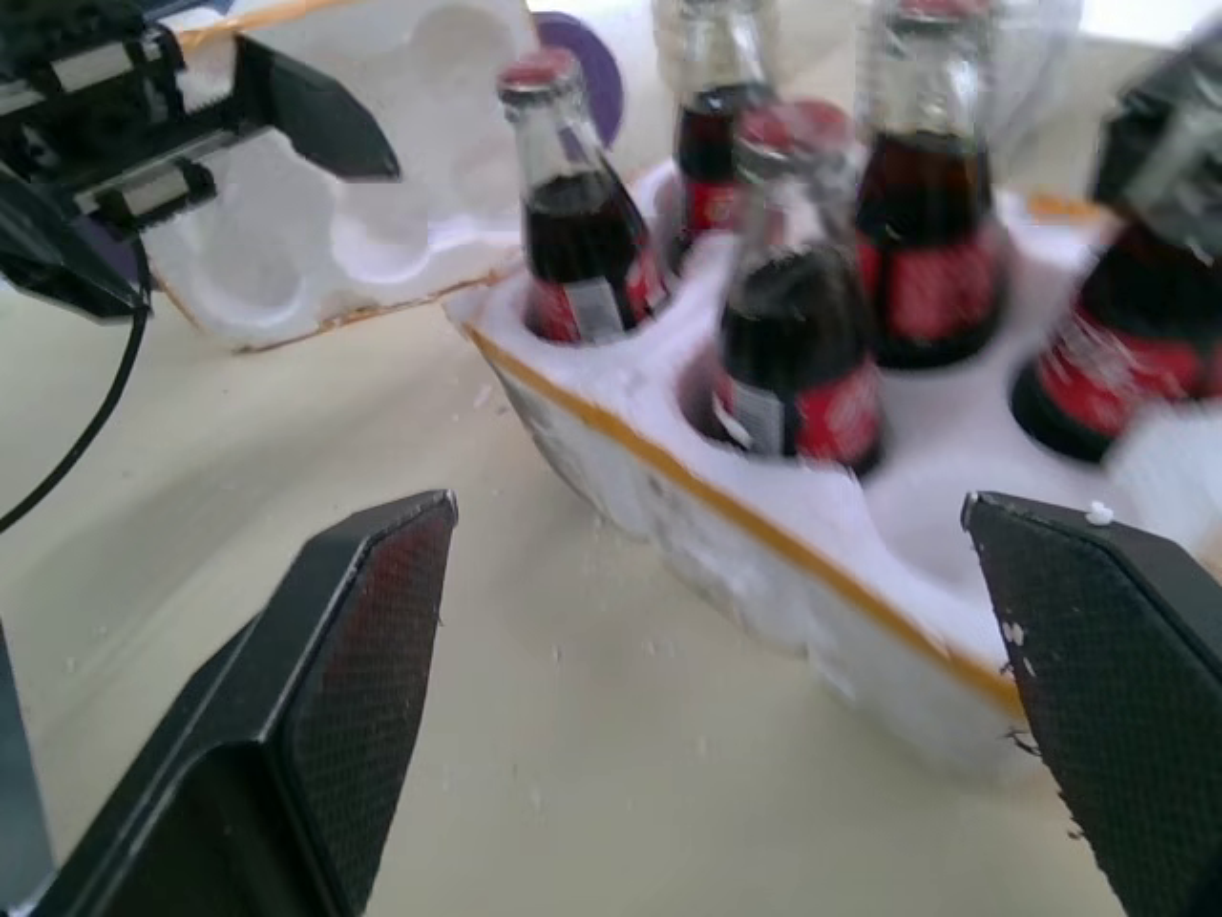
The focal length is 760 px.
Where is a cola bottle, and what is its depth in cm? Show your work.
Pixel: (600, 285)
Edges: (563, 50), (603, 341)
Span in the image = sqrt((603 - 563)**2 + (341 - 50)**2) = 294 px
Physical span ~ 10.1 cm
Distance = focal length * physical span / span in the image = 760 * 10.1 / 294 = 26.1 cm
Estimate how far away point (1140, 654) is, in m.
0.066
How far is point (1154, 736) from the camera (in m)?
0.064
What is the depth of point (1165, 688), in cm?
6.3
